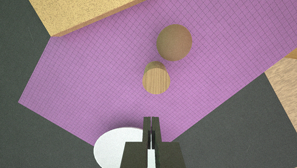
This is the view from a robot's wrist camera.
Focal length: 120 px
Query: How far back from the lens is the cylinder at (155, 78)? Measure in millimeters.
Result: about 181 millimeters
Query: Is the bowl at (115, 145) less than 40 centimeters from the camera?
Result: yes
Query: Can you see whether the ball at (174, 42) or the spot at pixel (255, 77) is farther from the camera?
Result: the spot at pixel (255, 77)
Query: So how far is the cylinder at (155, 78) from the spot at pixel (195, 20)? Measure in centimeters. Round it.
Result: about 12 centimeters
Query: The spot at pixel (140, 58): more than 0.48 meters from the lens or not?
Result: no
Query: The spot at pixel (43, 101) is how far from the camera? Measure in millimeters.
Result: about 271 millimeters
